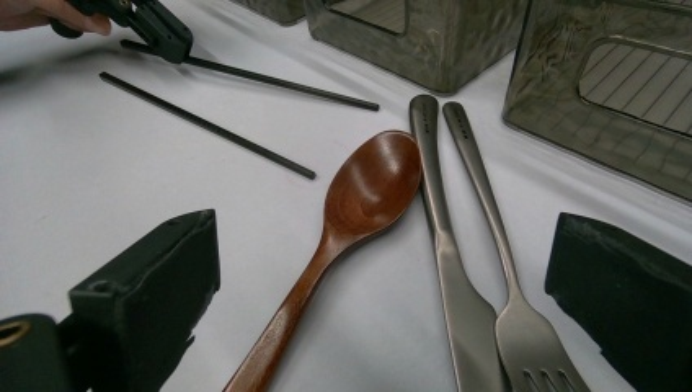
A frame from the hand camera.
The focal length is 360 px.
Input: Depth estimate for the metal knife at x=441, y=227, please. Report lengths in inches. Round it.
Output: 6 in.
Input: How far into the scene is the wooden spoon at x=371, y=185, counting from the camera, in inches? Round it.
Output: 7 in.
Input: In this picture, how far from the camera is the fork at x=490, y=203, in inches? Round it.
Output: 7 in.
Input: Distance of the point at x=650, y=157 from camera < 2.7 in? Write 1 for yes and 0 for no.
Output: 0
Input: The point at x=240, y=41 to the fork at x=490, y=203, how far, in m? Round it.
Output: 0.27 m.
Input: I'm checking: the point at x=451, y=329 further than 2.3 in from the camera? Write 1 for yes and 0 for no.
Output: 1
